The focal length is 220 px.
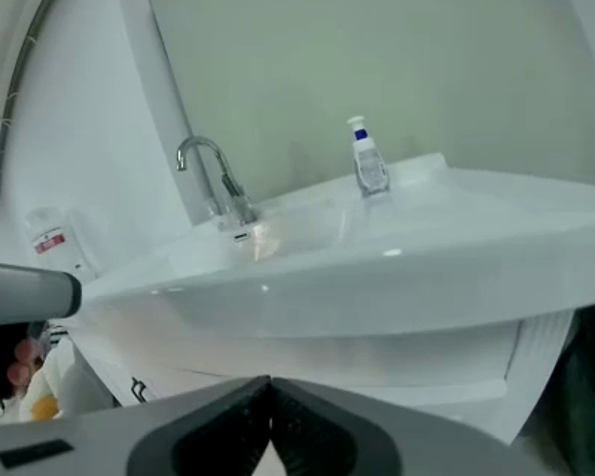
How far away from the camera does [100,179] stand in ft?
2.711

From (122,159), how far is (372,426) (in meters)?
1.078

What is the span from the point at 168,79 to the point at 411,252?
1.066m

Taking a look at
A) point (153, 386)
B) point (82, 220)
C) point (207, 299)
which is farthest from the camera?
point (82, 220)

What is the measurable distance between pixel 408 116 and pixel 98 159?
1218 mm

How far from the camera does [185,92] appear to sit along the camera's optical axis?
2.457ft

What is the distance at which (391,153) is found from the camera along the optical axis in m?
0.625

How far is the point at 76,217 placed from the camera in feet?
3.286

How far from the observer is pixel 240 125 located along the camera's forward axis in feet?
2.403

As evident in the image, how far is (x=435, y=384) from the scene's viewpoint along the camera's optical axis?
0.141 meters

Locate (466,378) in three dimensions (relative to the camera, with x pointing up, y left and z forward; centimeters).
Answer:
(-10.3, -13.4, 13.2)

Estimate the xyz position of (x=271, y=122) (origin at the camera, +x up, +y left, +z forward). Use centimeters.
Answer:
(37.6, 7.9, 70.0)

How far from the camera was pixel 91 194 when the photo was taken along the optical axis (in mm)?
881

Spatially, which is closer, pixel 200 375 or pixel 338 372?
pixel 338 372

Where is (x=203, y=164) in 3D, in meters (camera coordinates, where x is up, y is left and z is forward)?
(0.297, 0.363, 0.829)

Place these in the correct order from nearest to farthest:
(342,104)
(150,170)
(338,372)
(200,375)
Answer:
(338,372) → (200,375) → (342,104) → (150,170)

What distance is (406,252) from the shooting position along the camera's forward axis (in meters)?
0.092

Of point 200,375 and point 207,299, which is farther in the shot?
point 200,375

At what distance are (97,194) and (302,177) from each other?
0.990m

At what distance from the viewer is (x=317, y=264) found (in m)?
0.108

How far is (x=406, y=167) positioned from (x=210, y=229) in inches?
21.88

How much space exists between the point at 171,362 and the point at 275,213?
0.427 meters

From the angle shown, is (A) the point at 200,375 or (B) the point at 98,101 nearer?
(A) the point at 200,375
